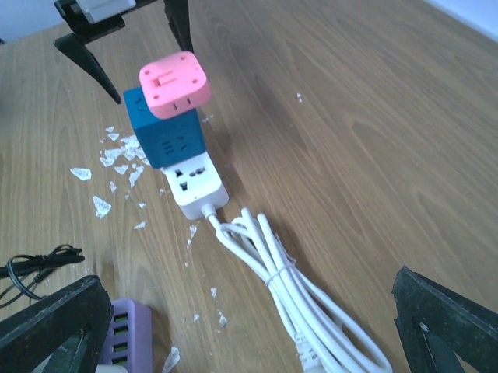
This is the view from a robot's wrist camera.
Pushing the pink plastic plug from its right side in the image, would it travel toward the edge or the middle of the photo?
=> the edge
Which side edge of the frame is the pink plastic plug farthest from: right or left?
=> right
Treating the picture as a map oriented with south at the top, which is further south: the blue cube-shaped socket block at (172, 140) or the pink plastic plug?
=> the pink plastic plug
